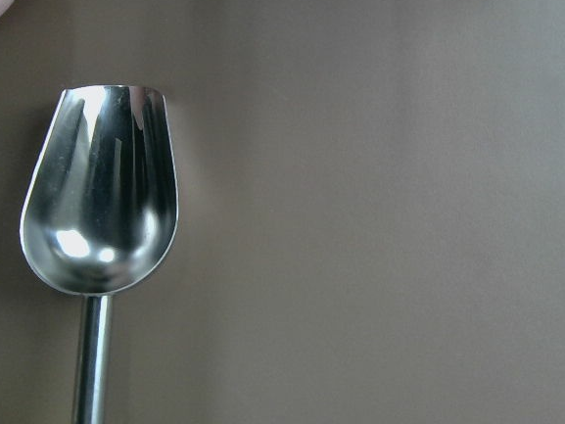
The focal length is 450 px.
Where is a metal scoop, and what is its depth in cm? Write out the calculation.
Location: (100, 190)
Edge pixels: (20, 228), (154, 269)
Span in pixels = sqrt((154 - 20)**2 + (269 - 228)**2) = 140 px
Physical span ~ 8.6 cm
Distance = focal length * physical span / span in pixels = 450 * 8.6 / 140 = 27.6 cm
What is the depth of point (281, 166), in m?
0.331
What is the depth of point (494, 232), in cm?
33.5
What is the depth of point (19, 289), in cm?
31.8
